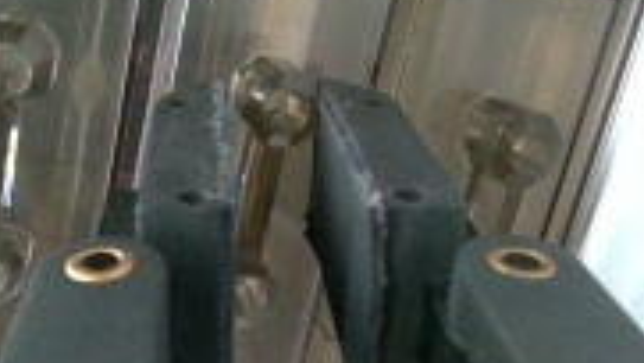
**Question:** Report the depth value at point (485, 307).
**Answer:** approximately 7.1cm

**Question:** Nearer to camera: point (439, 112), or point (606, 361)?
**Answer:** point (606, 361)

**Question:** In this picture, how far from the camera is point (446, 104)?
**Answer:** approximately 11.3cm

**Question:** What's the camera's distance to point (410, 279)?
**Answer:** approximately 8.2cm

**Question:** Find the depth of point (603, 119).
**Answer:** approximately 12.0cm

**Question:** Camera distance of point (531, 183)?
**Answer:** approximately 11.2cm

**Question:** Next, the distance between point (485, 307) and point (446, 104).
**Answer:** approximately 4.8cm

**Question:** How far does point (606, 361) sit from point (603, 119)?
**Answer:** approximately 6.3cm

